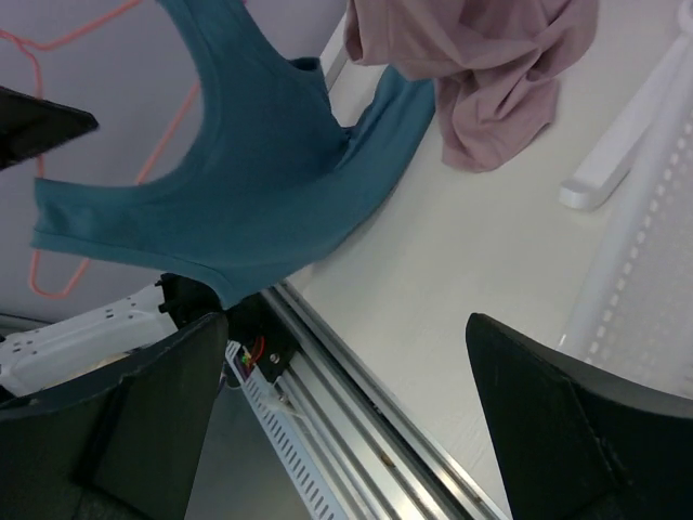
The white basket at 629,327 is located 9 inches from the end effector's fingertips.
